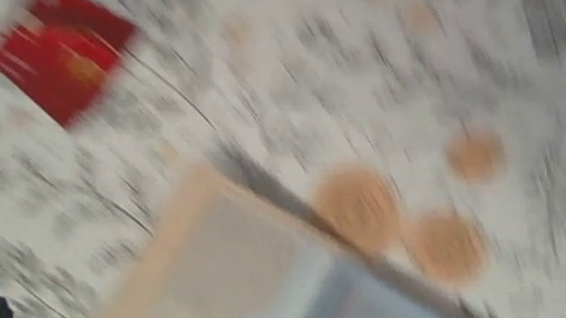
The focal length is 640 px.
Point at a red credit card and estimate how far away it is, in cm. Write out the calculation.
Position in the image: (56, 55)
Edge pixels: (30, 98), (93, 4)
Span in the image = sqrt((93 - 30)**2 + (98 - 4)**2) = 113 px
Physical span ~ 6.1 cm
Depth = focal length * physical span / span in the image = 640 * 6.1 / 113 = 34.5 cm
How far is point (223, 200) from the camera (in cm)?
28.4
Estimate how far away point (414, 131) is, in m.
0.267
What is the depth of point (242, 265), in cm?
27.3
